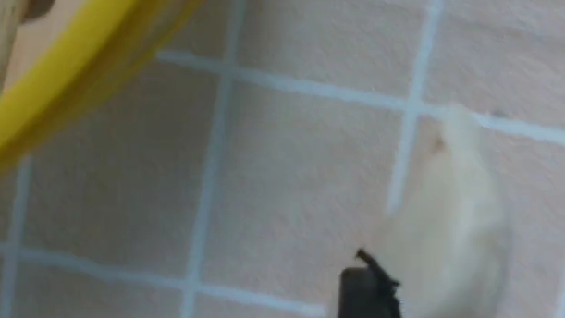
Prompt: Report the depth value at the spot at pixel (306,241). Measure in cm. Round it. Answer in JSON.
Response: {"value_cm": 19}

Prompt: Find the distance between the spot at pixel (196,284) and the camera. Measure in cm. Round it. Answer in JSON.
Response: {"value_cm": 19}

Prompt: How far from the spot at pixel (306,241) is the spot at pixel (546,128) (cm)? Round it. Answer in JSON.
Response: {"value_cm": 6}

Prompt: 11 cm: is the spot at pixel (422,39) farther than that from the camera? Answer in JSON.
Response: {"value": true}

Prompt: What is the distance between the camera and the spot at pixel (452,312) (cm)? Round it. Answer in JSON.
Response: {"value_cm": 19}

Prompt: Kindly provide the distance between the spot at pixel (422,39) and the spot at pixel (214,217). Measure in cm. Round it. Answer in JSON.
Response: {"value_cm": 6}

